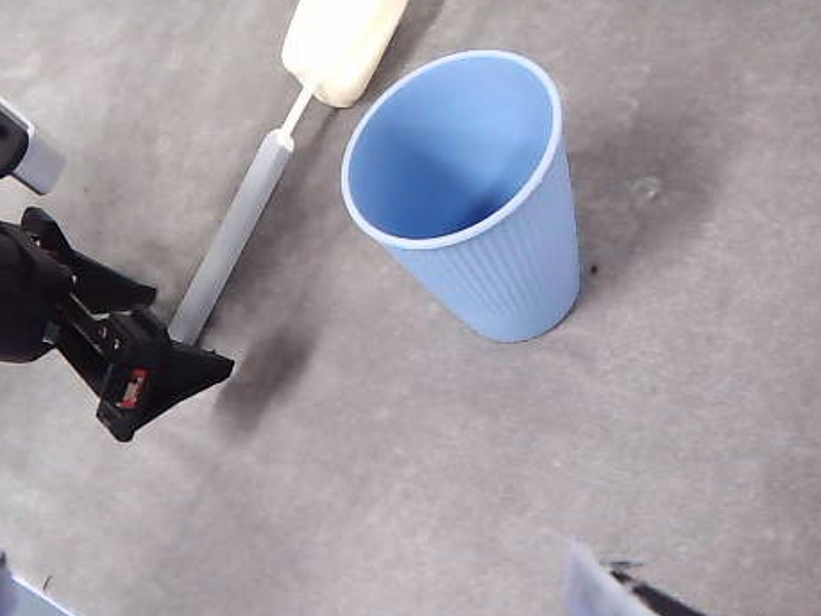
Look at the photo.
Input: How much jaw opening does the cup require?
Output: 8.0 cm
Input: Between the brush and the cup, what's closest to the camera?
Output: The cup
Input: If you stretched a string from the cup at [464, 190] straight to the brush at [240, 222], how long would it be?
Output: 15.3 cm
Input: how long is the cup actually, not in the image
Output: 11.3 cm
